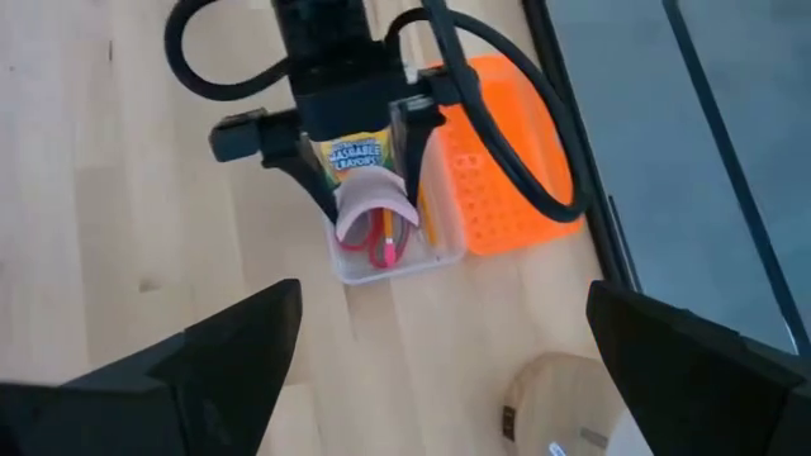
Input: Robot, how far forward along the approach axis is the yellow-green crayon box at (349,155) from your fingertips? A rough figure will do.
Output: That'd be 31 cm.
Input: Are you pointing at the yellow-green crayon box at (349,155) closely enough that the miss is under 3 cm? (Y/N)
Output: N.
